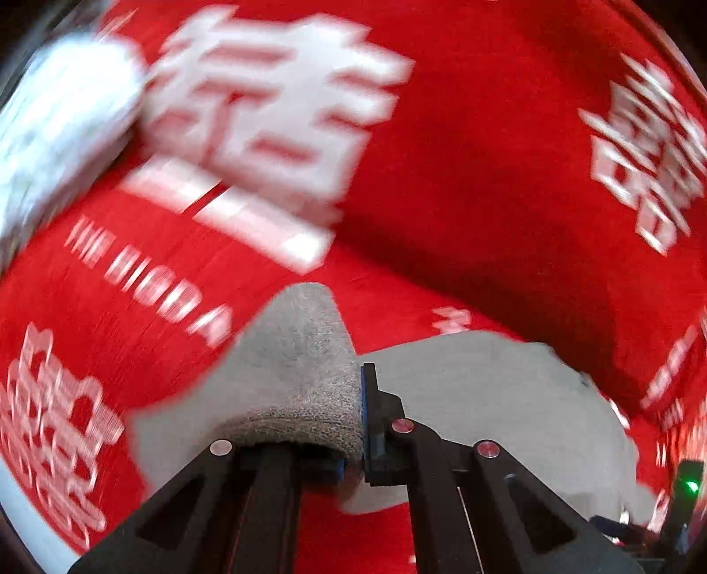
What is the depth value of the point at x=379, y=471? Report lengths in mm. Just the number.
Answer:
66
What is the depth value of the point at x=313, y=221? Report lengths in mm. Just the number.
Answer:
343
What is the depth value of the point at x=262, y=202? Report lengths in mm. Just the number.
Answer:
336
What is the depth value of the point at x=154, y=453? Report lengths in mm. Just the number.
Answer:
120
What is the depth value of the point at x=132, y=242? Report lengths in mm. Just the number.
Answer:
219
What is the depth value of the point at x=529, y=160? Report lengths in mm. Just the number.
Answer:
227
